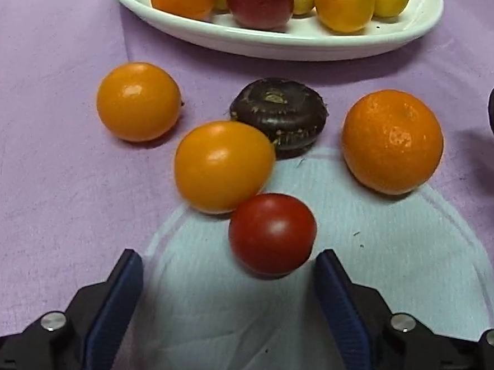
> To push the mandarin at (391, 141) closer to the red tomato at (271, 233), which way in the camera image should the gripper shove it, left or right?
Left
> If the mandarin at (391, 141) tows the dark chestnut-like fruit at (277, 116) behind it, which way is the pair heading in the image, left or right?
Right
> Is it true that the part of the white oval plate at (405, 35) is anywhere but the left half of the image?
Yes
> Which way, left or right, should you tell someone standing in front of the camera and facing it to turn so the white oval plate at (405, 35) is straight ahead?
Left
